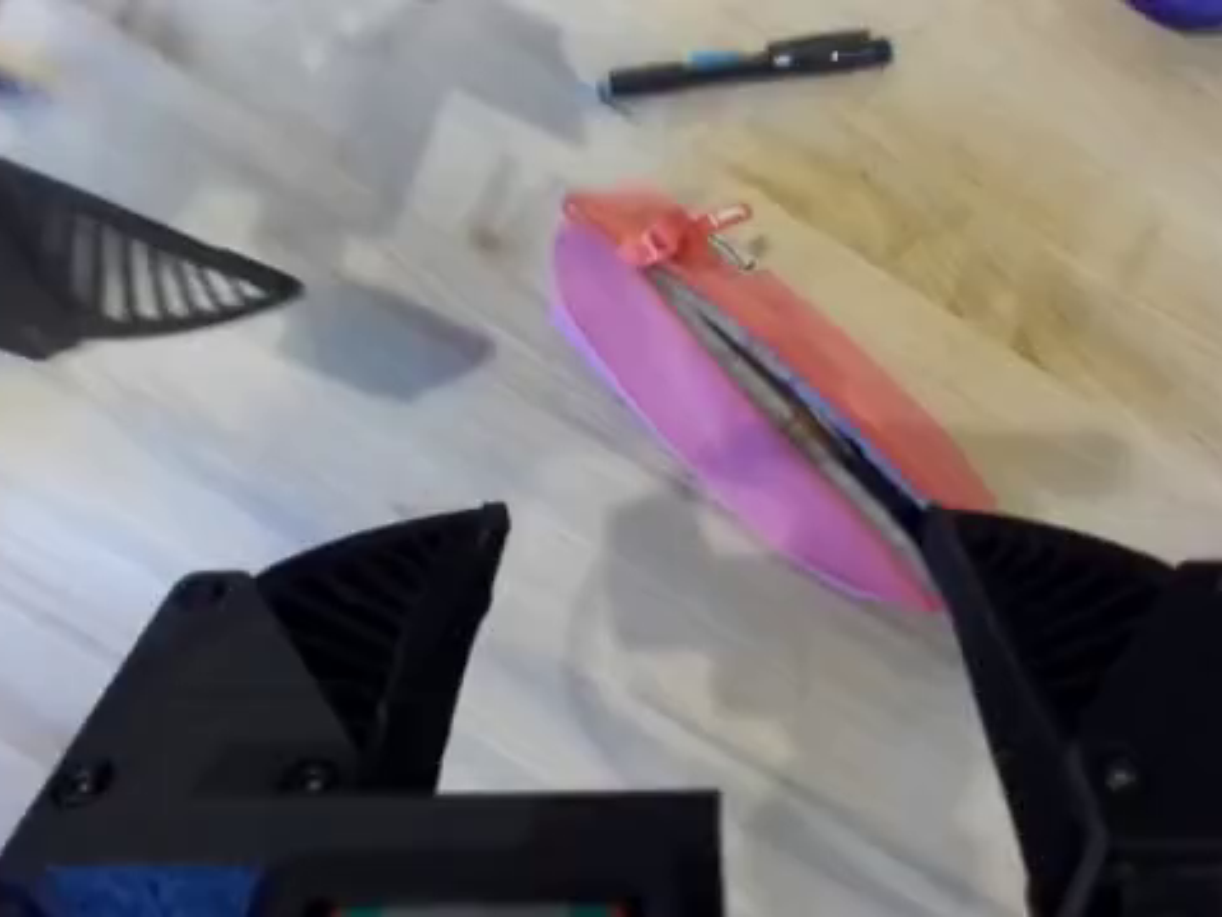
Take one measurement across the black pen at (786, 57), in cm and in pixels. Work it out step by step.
True span ≈ 12.9 cm
Edge pixels: (603, 81), (888, 45)
Span in pixels = √((888 - 603)² + (81 - 45)²) = 287 px
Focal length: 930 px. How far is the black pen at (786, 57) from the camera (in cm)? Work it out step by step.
Depth = focal length · true span / span in pixels = 930 · 12.9 / 287 = 41.8 cm
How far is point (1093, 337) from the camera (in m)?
0.42
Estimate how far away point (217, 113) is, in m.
0.43
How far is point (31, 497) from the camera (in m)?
0.43
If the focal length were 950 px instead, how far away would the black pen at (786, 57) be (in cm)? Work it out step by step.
Depth = focal length · true span / span in pixels = 950 · 12.9 / 287 = 42.7 cm
